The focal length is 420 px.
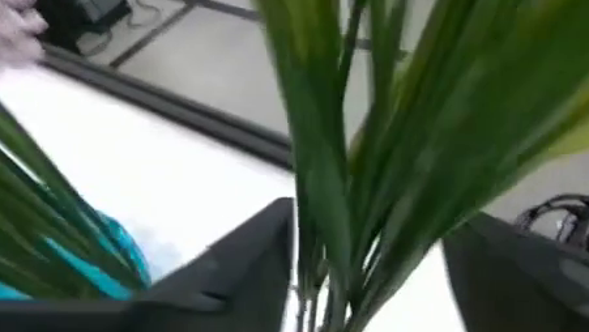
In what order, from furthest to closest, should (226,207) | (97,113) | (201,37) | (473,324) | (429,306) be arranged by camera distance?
(201,37), (97,113), (226,207), (429,306), (473,324)

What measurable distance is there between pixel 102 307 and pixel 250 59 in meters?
1.841

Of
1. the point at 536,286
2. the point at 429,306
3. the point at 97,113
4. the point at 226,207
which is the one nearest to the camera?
the point at 536,286

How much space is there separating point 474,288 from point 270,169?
0.279 metres

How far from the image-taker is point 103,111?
43.4 centimetres

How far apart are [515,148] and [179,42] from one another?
2.042 meters

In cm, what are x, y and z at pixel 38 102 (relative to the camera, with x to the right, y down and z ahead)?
(-26.5, -6.7, 45.8)

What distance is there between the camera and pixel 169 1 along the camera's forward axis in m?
2.198

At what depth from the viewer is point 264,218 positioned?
0.092 meters

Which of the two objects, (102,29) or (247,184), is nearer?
(247,184)

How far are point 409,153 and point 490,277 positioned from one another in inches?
1.11

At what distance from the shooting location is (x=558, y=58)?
0.067m

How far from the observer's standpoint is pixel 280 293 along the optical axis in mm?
88

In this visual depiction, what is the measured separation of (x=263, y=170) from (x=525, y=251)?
0.957 ft

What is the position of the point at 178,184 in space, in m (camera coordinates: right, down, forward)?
(-0.096, 0.015, 0.362)

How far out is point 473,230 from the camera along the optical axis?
86mm

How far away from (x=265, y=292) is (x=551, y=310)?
4.6cm

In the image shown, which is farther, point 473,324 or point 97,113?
point 97,113

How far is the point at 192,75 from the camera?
1799mm

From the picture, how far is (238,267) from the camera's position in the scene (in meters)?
0.070

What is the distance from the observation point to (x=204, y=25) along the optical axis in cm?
200.8

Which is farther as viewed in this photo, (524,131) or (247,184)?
(247,184)

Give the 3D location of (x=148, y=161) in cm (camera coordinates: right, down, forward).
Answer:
(-12.8, -0.5, 38.4)
